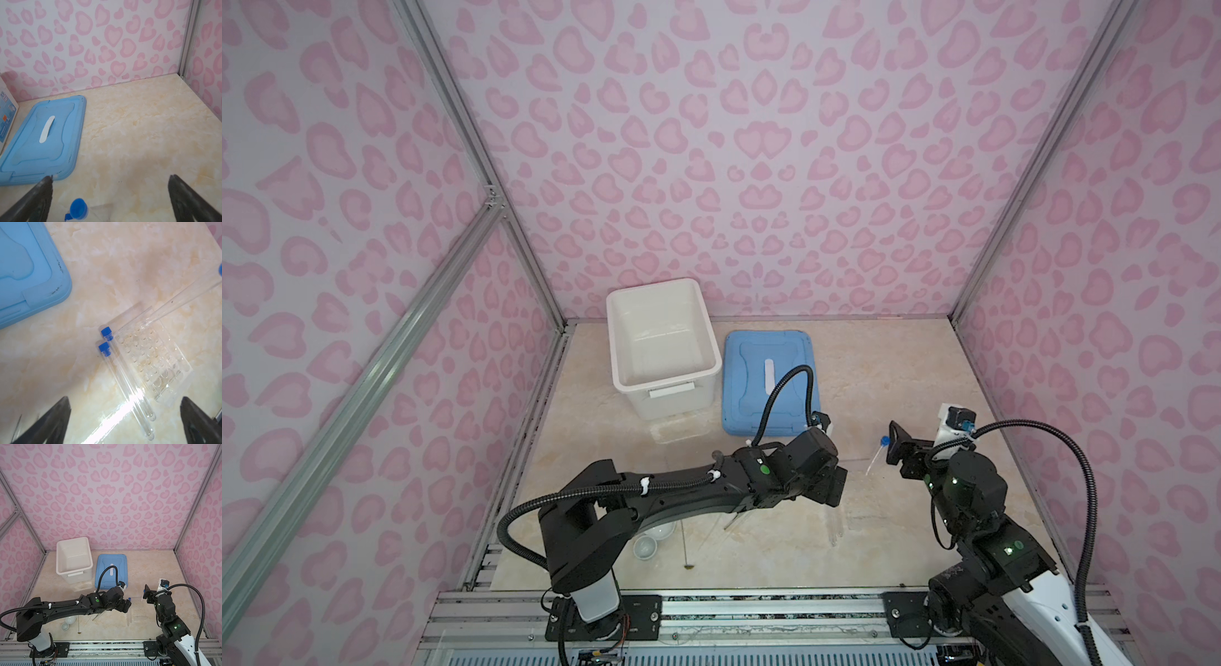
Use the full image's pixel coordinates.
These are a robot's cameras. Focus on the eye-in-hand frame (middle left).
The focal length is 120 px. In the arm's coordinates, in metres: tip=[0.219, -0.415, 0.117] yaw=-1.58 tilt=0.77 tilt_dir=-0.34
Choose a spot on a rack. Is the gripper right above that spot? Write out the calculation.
Rack: pixel (152, 360)
Spot straight below the gripper: (102, 385)
Offset right in the picture ≈ 0.091 m
Offset up in the picture ≈ 0.036 m
Picture right, in the arm's axes = (cos(yaw), sin(yaw)) = (cos(-1.58), sin(-1.58)) = (-0.009, -1.000)
Picture up, in the arm's axes = (-sin(yaw), cos(yaw)) = (1.000, -0.009)
Move = offset right × picture right + offset up × picture up = 0.091 × (-0.009, -1.000) + 0.036 × (1.000, -0.009) = (0.035, -0.091) m
Target = tip + move = (0.219, -0.415) + (0.035, -0.091) = (0.254, -0.506) m
Distance to move = √(0.035² + (-0.091)²) = 0.097 m
Lined up (within 0.02 m)? 0.097 ≥ 0.02, so no
